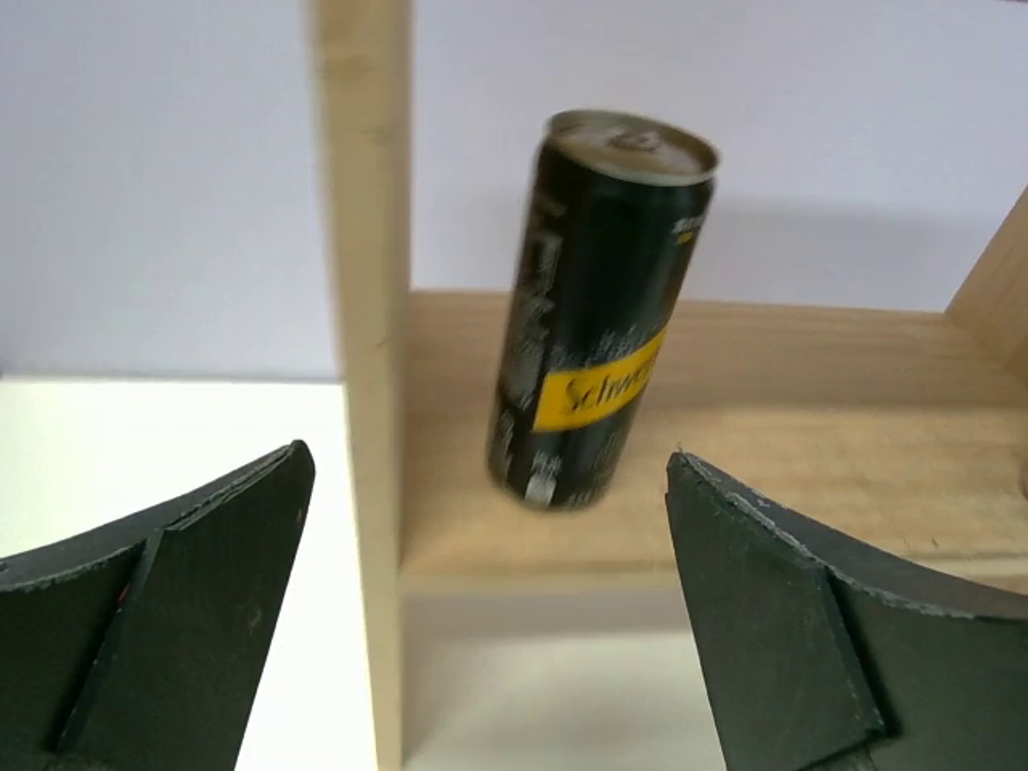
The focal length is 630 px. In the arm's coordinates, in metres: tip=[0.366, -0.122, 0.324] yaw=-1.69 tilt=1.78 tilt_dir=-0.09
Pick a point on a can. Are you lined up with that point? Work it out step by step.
Can: at (622, 188)
Spot straight below the gripper: (459, 667)
Gap right in the image ≈ 0.030 m
Gap up in the image ≈ 0.063 m
Image right, in the arm's axes = (cos(yaw), sin(yaw)) = (cos(-1.69), sin(-1.69)) = (-0.119, -0.993)
Image up, in the arm's axes = (-sin(yaw), cos(yaw)) = (0.993, -0.119)
Move = gap right * image right + gap up * image up = 0.030 * (-0.119, -0.993) + 0.063 * (0.993, -0.119) = (0.059, -0.037) m
Goal = tip + move = (0.366, -0.122) + (0.059, -0.037) = (0.425, -0.159) m
Distance to move = sqrt(0.059^2 + (-0.037)^2) = 0.070 m
Lined up (within 0.02 m)? 0.070 >= 0.02, so no
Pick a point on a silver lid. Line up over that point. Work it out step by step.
Silver lid: at (633, 148)
Spot straight below the gripper: (459, 667)
Gap right in the image ≈ 0.035 m
Gap up in the image ≈ 0.081 m
Image right, in the arm's axes = (cos(yaw), sin(yaw)) = (cos(-1.69), sin(-1.69)) = (-0.119, -0.993)
Image up, in the arm's axes = (-sin(yaw), cos(yaw)) = (0.993, -0.119)
Move = gap right * image right + gap up * image up = 0.035 * (-0.119, -0.993) + 0.081 * (0.993, -0.119) = (0.076, -0.044) m
Goal = tip + move = (0.366, -0.122) + (0.076, -0.044) = (0.442, -0.166) m
Distance to move = sqrt(0.076^2 + (-0.044)^2) = 0.088 m
Already lined up (within 0.02 m)? 0.088 >= 0.02, so no
